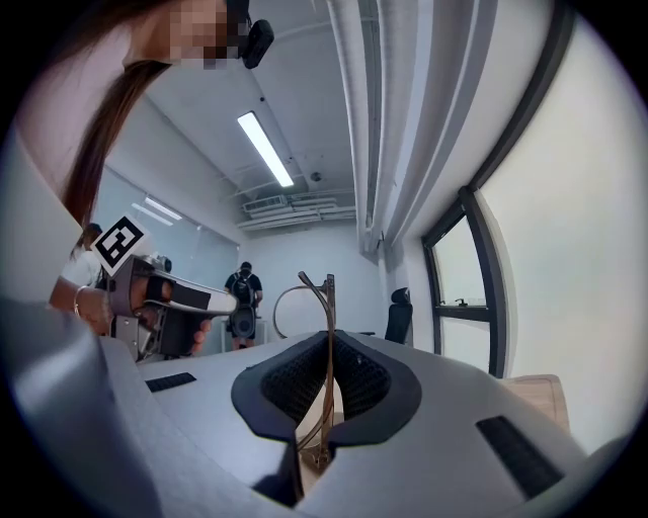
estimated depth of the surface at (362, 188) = 1.3 m
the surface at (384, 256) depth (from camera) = 2.4 m
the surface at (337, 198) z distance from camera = 3.0 m
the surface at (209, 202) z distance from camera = 2.4 m
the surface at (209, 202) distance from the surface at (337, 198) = 2.6 m
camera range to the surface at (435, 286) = 1.5 m
